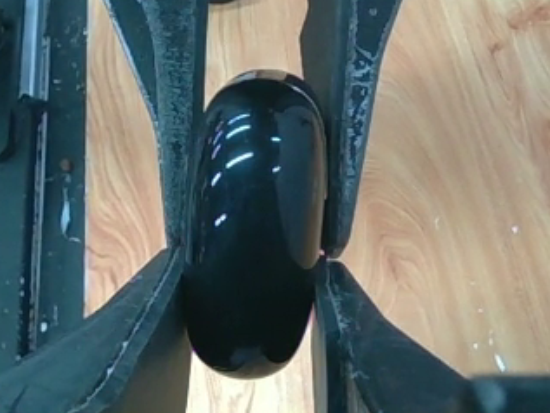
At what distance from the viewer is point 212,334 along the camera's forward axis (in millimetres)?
123

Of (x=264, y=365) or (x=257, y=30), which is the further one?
(x=257, y=30)

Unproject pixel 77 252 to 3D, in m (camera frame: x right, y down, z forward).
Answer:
(-0.117, 0.027, 0.443)

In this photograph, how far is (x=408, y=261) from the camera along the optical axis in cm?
38.9

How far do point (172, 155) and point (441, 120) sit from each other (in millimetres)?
311

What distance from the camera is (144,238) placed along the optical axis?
1.409 feet

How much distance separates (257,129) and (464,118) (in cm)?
32.2

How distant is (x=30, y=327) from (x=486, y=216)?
0.262 metres

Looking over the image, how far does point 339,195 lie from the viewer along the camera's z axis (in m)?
0.142

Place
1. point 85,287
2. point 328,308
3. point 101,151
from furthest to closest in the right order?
1. point 101,151
2. point 85,287
3. point 328,308

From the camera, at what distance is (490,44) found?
43.8 cm

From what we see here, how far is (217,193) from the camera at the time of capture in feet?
0.386

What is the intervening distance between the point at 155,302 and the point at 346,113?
0.161 ft

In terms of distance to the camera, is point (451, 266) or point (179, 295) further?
point (451, 266)

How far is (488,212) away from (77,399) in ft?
1.111

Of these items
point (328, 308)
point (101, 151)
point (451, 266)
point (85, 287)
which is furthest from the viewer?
point (101, 151)

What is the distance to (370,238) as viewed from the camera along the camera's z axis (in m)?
0.399

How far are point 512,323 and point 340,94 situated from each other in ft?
0.855

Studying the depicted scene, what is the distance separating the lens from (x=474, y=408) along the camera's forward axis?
1.55 inches

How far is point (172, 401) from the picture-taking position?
0.128 metres

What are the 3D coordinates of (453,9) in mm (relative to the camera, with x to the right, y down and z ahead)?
(110, -122, 454)

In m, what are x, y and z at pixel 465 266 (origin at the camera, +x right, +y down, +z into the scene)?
(0.098, 0.030, 0.381)
